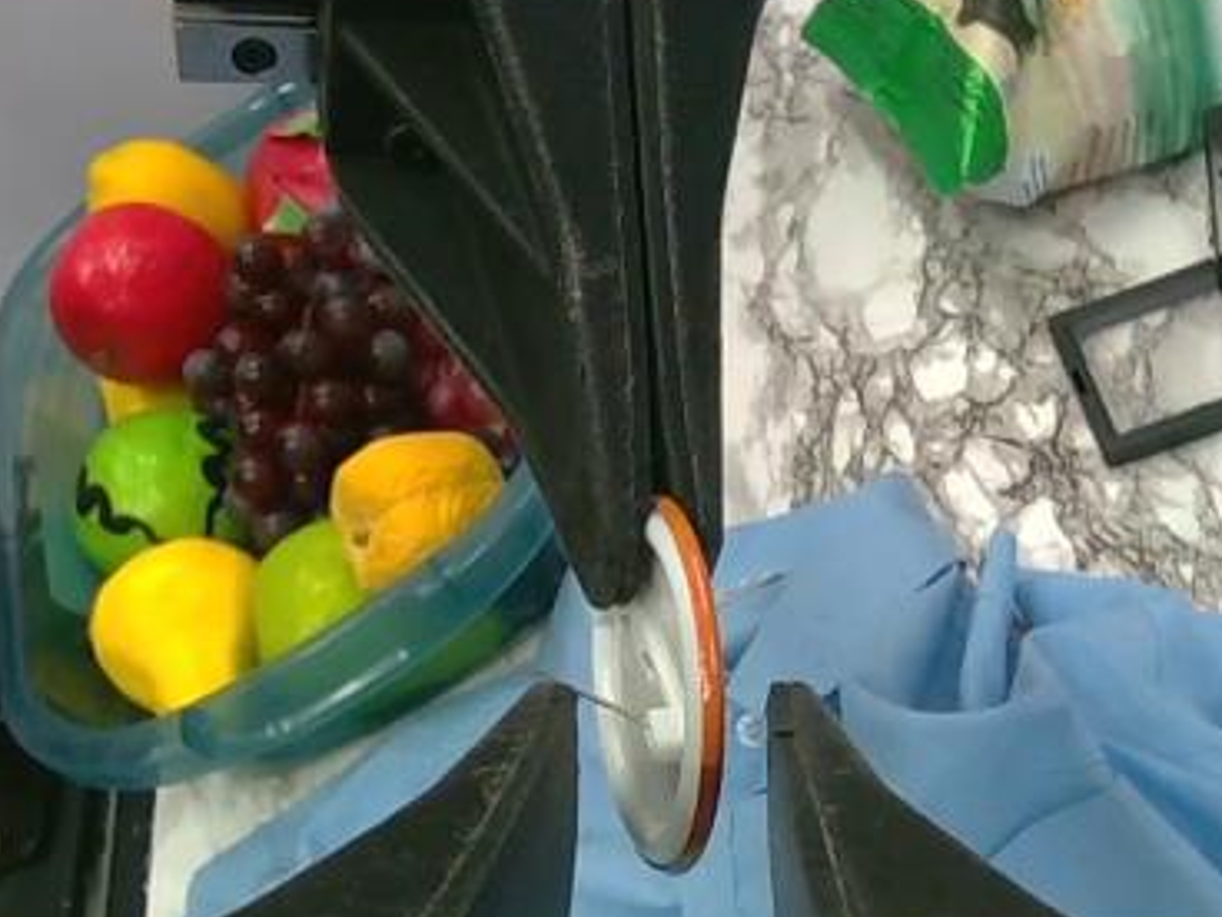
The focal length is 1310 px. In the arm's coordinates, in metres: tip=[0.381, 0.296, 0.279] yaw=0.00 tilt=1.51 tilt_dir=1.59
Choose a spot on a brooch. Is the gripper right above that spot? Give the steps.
Brooch: pixel (665, 686)
Where the gripper would land: (669, 714)
Error right in the image ≈ 0.003 m
Error up in the image ≈ -0.001 m
Image right, in the arm's axes = (cos(yaw), sin(yaw)) = (cos(0.00), sin(0.00)) = (1.000, 0.000)
Image up, in the arm's axes = (-sin(yaw), cos(yaw)) = (0.000, 1.000)
Move = error right × image right + error up × image up = 0.003 × (1.000, 0.000) + (-0.001) × (0.000, 1.000) = (0.003, -0.001) m
New position = tip + move = (0.381, 0.296) + (0.003, -0.001) = (0.384, 0.295) m
Distance to move = √(0.003² + (-0.001)²) = 0.003 m
Lined up (within 0.02 m)? 0.003 < 0.02, so yes
